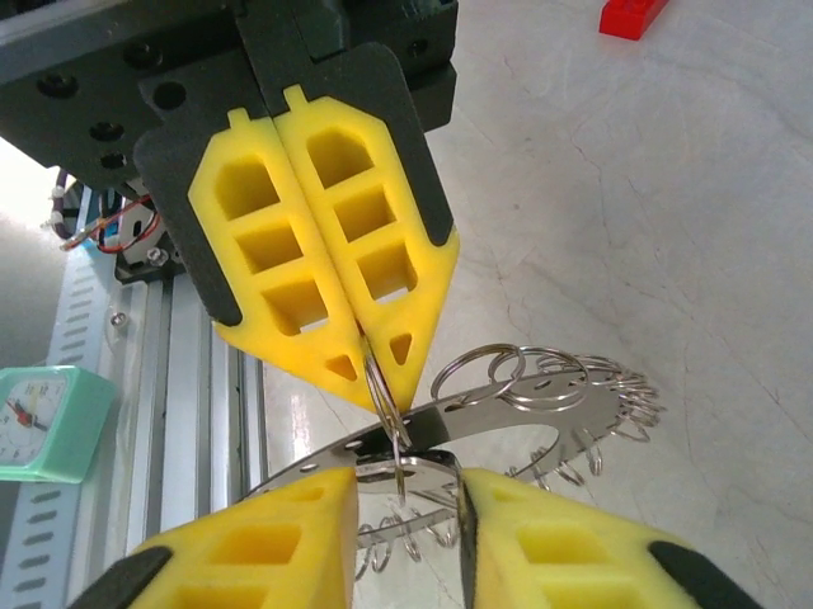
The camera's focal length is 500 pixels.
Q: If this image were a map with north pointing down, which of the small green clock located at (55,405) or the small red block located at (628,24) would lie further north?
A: the small green clock
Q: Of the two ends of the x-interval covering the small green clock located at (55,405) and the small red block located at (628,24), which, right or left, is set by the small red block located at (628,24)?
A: right
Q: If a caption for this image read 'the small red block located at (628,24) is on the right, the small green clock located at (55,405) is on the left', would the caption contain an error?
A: no
